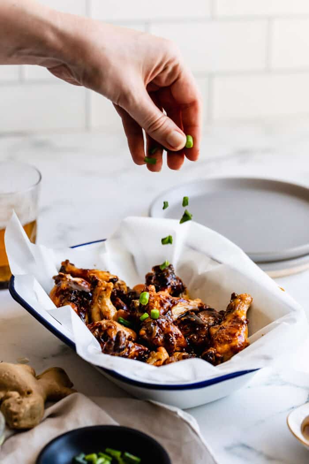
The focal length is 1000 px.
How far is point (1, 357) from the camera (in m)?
0.971
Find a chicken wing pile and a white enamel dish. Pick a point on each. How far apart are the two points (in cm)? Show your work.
Chicken wing pile: at (144, 329), depth ~ 92.2 cm
White enamel dish: at (137, 387), depth ~ 85.6 cm
Offset across the image ~ 4.3 cm
Depth offset = 92.2 - 85.6 = 6.6 cm
Distance = sqrt(offset across the image**2 + depth offset**2) = sqrt(4.3**2 + 6.6**2) = 7.9 cm
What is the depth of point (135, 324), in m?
0.956
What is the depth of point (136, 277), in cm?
108.8
